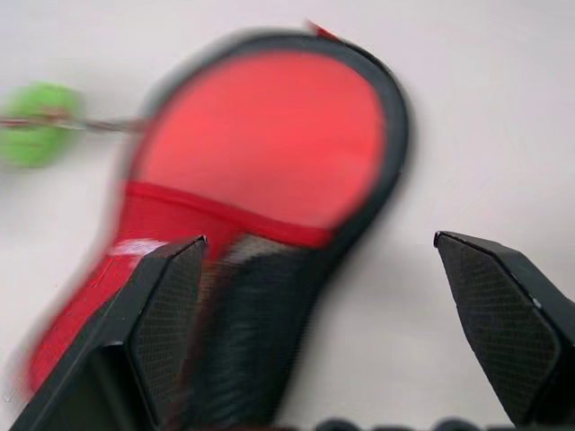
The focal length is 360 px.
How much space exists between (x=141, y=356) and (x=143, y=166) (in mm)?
195

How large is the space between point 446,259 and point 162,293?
2.99 inches

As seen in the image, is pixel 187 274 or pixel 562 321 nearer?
pixel 562 321

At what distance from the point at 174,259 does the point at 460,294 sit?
7.2 cm

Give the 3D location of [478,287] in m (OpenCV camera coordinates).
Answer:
(0.045, 0.017, 0.081)

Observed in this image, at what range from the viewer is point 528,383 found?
6.5cm

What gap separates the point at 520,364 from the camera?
67 mm

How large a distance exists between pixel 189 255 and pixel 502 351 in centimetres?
7.3

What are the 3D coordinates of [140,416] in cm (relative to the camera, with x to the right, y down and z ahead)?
(-2.6, 3.7, 6.4)

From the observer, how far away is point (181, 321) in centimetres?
8.2

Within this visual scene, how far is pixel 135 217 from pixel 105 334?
157 millimetres

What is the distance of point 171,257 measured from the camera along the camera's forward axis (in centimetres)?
7.9

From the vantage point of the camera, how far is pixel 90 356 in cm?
5.6

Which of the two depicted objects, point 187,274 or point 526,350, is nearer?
point 526,350

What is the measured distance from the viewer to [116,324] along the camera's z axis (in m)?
0.060

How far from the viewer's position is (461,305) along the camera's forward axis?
9.1 cm

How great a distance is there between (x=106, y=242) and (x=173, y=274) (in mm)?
146

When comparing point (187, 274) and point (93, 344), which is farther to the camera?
point (187, 274)

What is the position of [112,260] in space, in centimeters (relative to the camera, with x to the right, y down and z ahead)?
(-9.1, 2.5, 19.0)

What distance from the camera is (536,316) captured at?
6.2 cm

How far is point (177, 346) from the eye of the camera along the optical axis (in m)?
0.079
